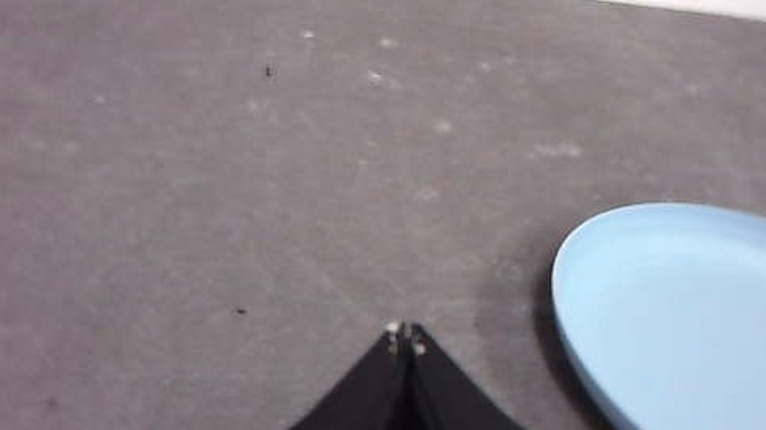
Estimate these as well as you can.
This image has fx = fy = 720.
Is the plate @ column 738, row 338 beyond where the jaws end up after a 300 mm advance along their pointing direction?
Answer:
no
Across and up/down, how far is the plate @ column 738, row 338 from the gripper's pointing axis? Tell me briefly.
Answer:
Go 0.16 m to the right and 0.11 m down.
